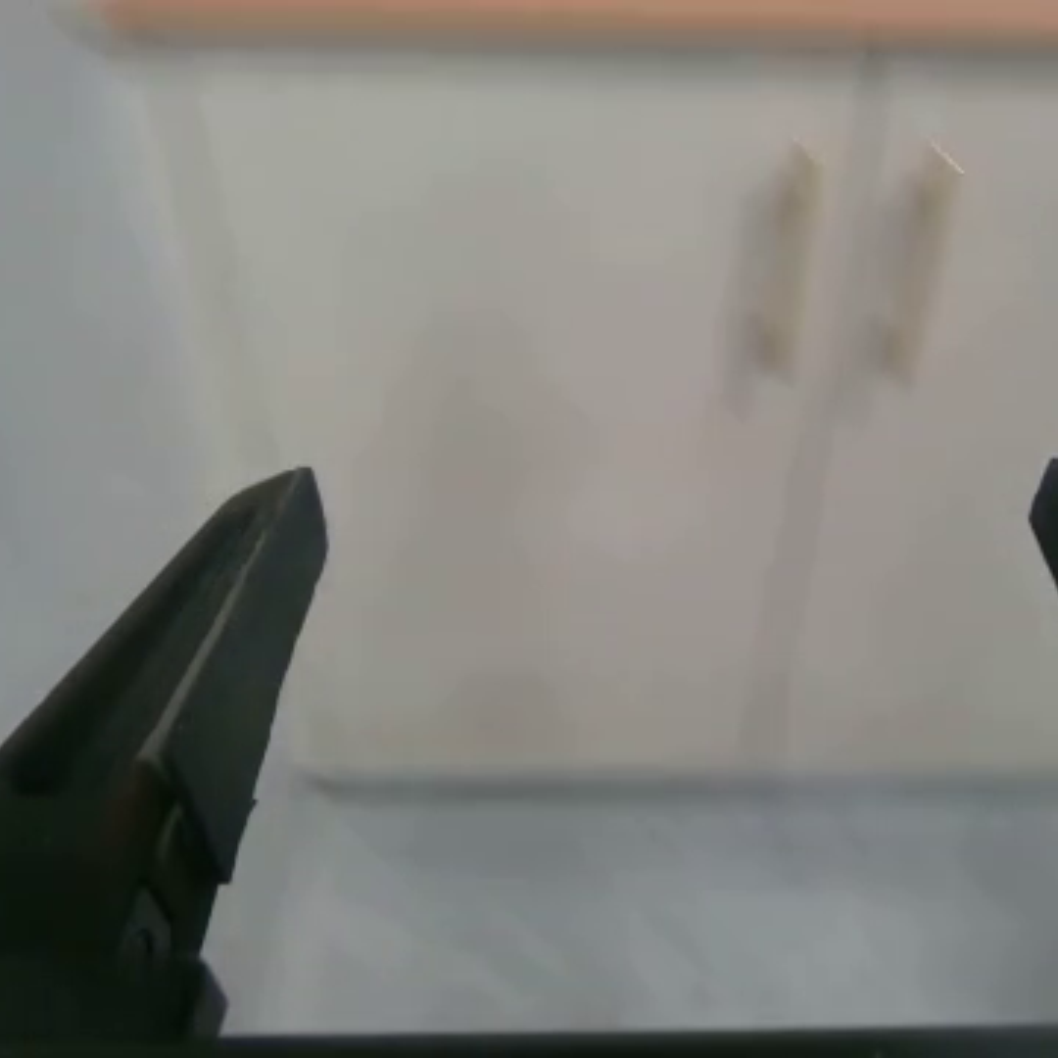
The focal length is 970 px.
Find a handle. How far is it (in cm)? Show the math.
Pixel: (933, 192)
Edges: (895, 372), (944, 154)
Apparent span = √((944 − 895)² + (372 − 154)²) = 223 px
True span ≈ 14.6 cm
Distance from the camera = focal length × true span ÷ apparent span = 970 × 14.6 ÷ 223 = 63.5 cm
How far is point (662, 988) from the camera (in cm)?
89.7
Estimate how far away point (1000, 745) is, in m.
0.940
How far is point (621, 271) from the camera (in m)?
0.624
